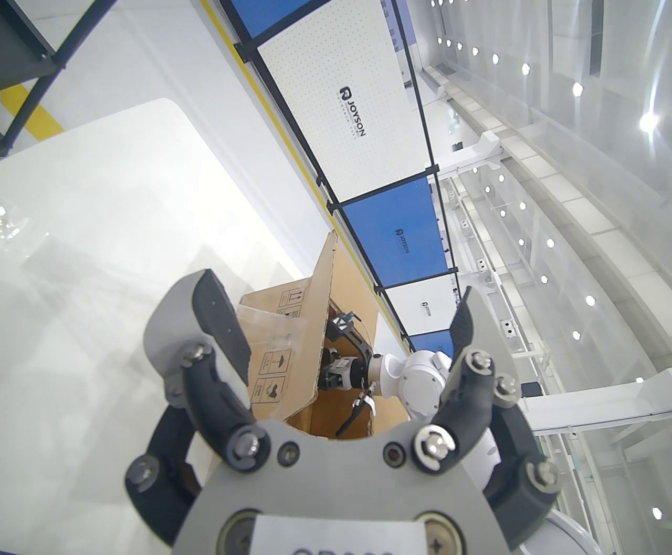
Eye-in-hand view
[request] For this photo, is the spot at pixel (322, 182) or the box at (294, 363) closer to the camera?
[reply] the box at (294, 363)
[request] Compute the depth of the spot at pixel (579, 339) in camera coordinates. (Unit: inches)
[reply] 192.8 in
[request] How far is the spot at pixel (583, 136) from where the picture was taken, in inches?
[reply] 160.0 in
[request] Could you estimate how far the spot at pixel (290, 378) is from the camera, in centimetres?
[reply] 30.7 cm
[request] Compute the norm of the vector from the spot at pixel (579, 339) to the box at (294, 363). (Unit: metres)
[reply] 6.873 m
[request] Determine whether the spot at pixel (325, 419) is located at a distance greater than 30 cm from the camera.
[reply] yes
